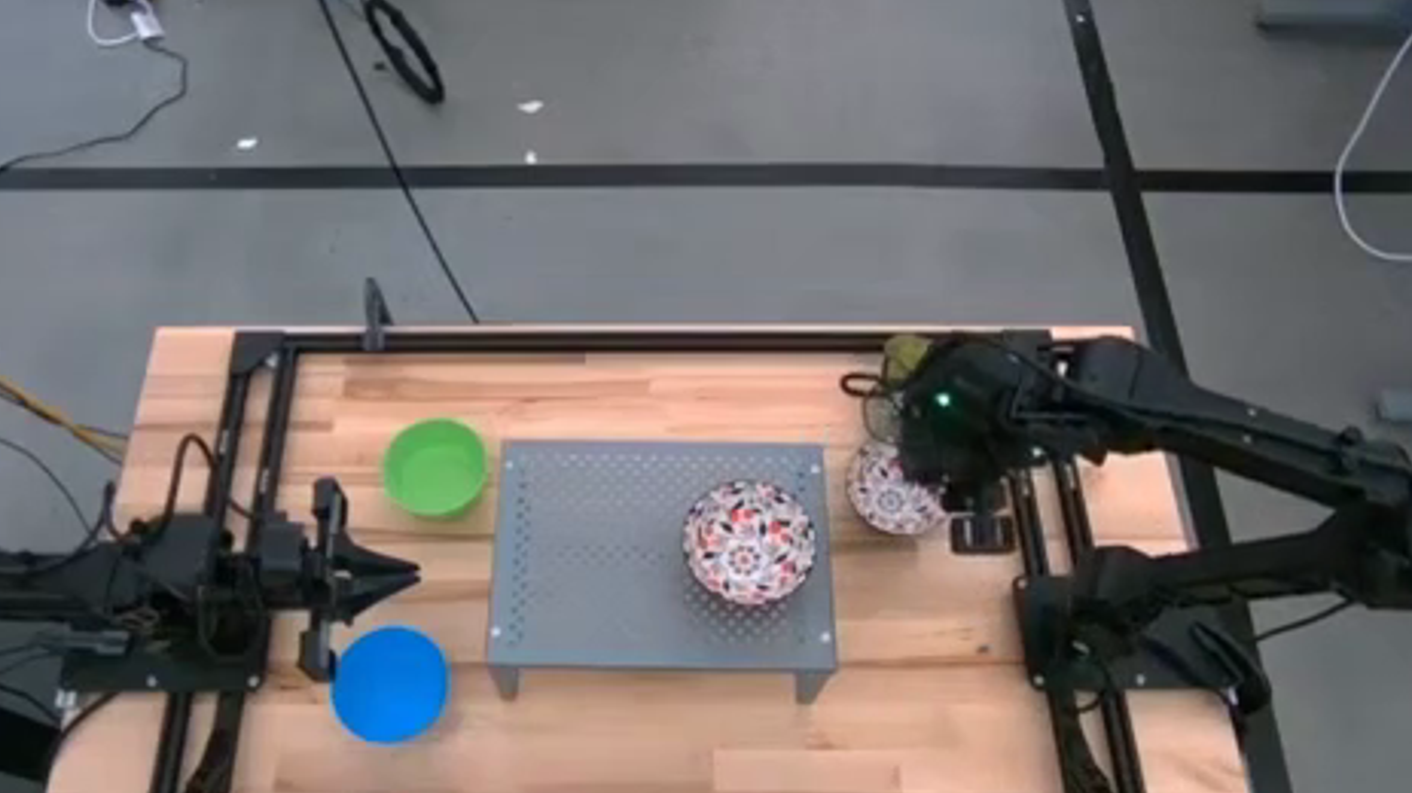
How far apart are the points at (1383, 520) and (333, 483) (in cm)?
81.5
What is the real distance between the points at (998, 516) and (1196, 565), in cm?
17.7
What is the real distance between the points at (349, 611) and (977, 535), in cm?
55.6
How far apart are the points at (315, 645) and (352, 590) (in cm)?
5.9
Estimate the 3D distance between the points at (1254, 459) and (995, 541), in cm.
21.5
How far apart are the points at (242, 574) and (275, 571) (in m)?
0.070
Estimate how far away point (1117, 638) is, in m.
0.923
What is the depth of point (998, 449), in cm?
78.7
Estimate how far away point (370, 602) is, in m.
0.883
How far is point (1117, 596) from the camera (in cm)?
89.0
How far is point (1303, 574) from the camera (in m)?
0.750
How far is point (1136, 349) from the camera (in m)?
0.686
